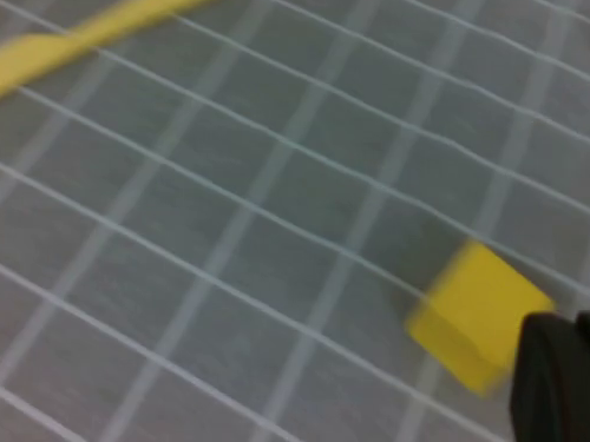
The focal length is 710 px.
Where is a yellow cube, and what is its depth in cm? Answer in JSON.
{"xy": [477, 311], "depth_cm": 26.9}
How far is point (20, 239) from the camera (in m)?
0.305
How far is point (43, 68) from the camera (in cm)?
34.7
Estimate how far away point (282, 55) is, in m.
0.371
